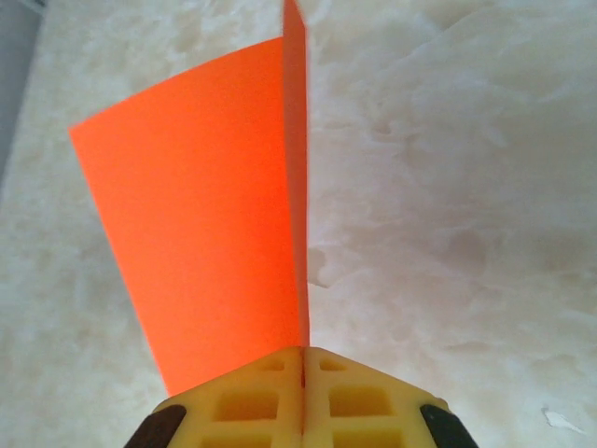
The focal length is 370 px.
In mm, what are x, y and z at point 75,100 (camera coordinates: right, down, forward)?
(-289, -165, 469)

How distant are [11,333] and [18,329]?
0.047 feet

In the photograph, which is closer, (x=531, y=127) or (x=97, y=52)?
(x=531, y=127)

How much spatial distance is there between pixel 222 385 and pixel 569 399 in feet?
0.598

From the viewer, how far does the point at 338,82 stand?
0.272 metres

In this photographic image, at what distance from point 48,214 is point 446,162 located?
1.505 feet

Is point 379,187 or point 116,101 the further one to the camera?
point 116,101

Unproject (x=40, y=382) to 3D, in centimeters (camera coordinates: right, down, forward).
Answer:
(-27.6, 16.5, 38.8)

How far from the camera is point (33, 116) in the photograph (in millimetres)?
522

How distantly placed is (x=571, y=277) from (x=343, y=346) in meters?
0.129

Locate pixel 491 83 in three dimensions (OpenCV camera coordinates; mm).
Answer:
(115, -86, 217)

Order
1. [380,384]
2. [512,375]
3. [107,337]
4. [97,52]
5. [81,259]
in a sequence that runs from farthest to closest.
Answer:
[97,52], [81,259], [107,337], [512,375], [380,384]

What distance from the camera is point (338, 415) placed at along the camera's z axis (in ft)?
0.239

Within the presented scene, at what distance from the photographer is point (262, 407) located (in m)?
0.072

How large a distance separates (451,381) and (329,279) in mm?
93

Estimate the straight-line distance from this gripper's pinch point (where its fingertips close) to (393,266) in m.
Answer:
0.145

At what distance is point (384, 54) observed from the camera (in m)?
0.257

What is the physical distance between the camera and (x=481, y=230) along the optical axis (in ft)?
0.673

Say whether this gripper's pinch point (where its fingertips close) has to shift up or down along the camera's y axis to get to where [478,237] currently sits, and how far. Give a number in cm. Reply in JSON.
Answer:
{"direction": "up", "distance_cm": 3.0}

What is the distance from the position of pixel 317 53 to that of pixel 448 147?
0.436 ft

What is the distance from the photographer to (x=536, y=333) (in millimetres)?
183

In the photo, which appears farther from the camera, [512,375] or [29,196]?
[29,196]

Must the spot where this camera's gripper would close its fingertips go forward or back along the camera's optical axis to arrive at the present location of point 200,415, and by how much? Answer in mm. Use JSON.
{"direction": "back", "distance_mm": 32}

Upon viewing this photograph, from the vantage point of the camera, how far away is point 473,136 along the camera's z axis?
0.711 feet

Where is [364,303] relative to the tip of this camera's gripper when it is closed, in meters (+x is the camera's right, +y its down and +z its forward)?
(0.041, 0.012, 0.137)

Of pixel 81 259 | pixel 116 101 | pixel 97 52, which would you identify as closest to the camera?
pixel 81 259

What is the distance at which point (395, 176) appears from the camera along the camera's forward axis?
0.774ft
